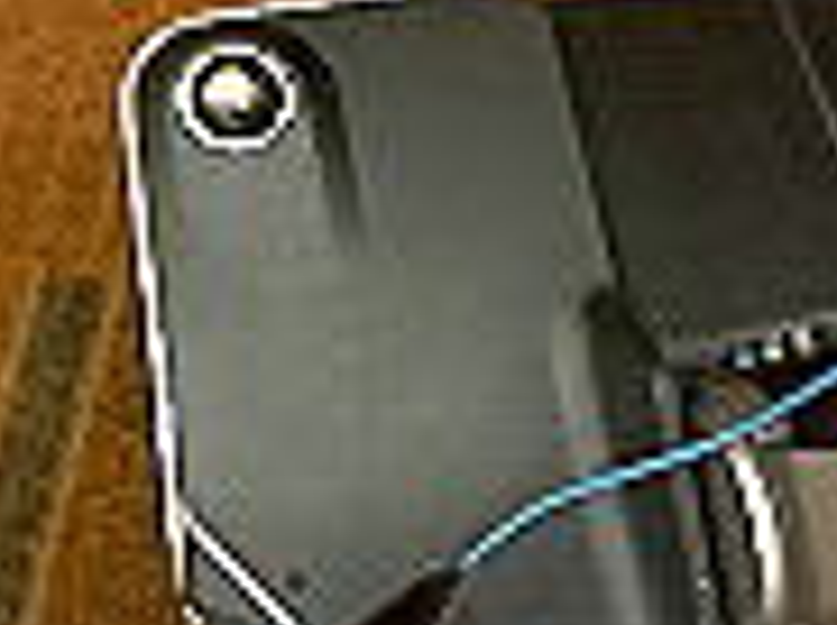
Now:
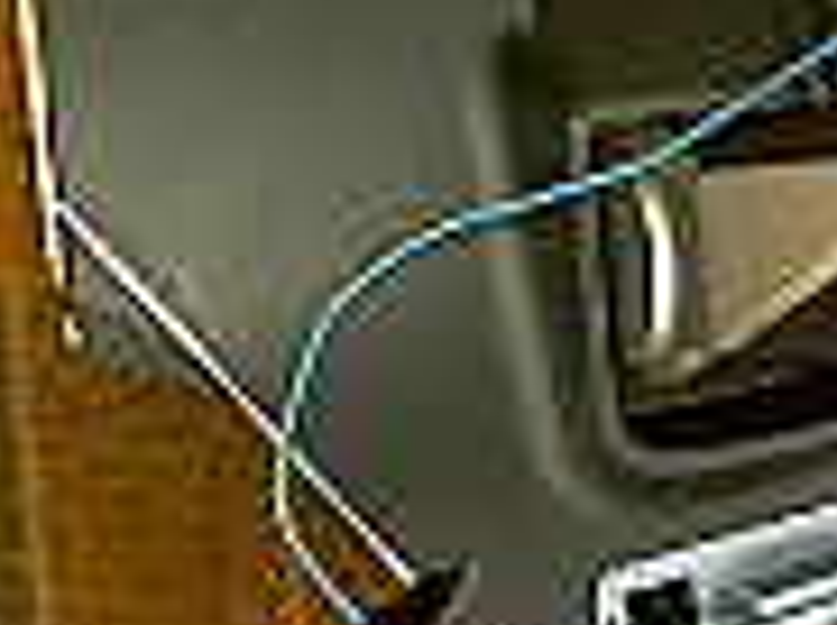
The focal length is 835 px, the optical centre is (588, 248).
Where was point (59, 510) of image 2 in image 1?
[83, 506]
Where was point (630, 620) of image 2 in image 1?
out of view
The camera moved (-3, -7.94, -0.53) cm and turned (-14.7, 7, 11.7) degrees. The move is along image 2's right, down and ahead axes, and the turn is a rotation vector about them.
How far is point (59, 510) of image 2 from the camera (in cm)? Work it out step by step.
Same point in image 1: (83, 506)
Lens distortion: small
Without the rotation = (83, 506) rotated by (14.7, -7, -11.7) degrees = (14, 404)
Disparity in y = 404 − 510 = -106 px
Pixels from centre = 404 − 248 = 156 px
Depth = (focal length × move down − pixels from centre × move ahead) ÷ disparity = (835 × (-7.94) − 156 × (-0.53)) ÷ (-106) = (-6629.9 − (-82.68)) ÷ (-106) = -6547.22 ÷ (-106) = 61.8 cm
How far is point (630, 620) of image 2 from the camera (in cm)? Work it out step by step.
Same point in image 1: out of view, so can't triangulate
Depth by eye ≈ 41.4 cm
